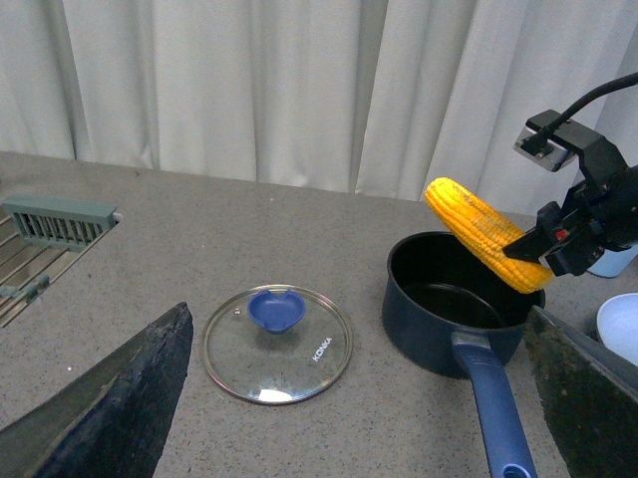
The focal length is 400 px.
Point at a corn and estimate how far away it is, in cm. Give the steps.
Location: (477, 224)
Edge pixels: (431, 183), (545, 284)
Apparent span = √((545 − 431)² + (284 − 183)²) = 152 px
Physical span ≈ 14.5 cm
Depth = focal length × physical span / apparent span = 400 × 14.5 / 152 = 38.2 cm
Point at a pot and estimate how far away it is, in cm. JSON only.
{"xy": [455, 329], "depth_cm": 37.7}
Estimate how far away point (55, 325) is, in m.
0.451
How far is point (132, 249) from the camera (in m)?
0.583
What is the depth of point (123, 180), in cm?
76.3
